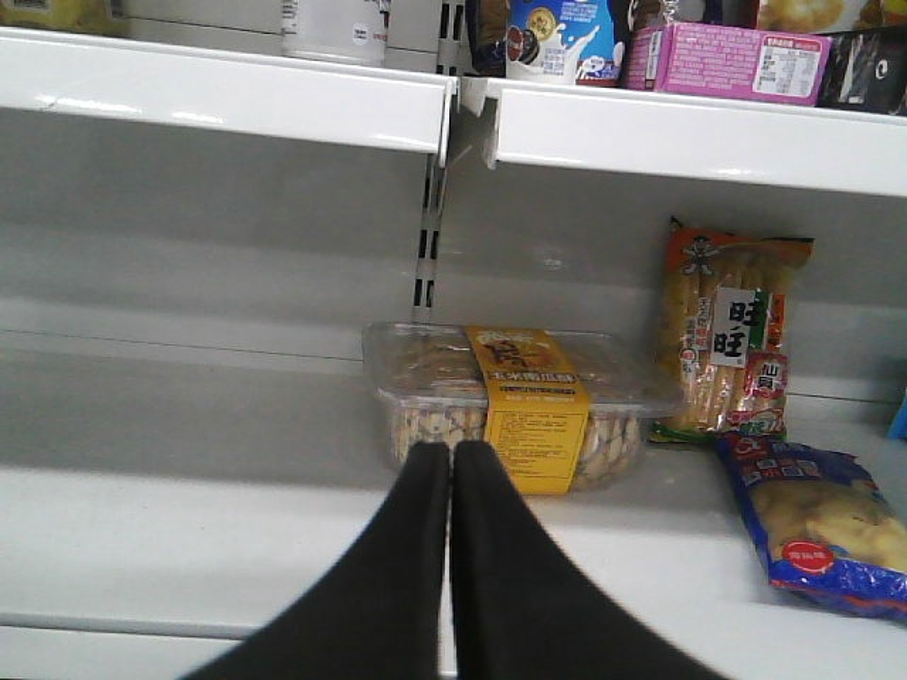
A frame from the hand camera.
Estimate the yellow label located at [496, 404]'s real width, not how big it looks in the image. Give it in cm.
7.6 centimeters

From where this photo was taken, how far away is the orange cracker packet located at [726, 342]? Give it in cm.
65.0 centimeters

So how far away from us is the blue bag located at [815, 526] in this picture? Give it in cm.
48.8 centimeters

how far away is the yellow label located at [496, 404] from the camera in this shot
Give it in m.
0.504 meters

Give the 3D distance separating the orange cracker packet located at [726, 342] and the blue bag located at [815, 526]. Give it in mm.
203 millimeters

